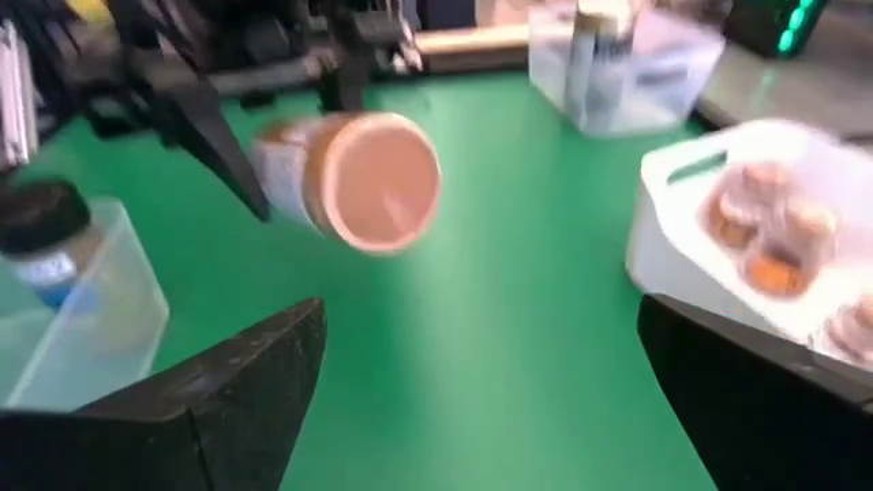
For someone standing in front of the camera and facing it, is the white tray at [679, 265] to their right or left?
left
When the spice jar at [789, 253] is spotted after the tan-lidded jar at [347, 165] during a straight side-to-side glance across the photo, toward which side, right or left, is the glance moving?
right
If the robot pushed the spice jar at [789, 253] sideways toward the tan-lidded jar at [347, 165], would it push to the right or left, as seen by the camera?
left
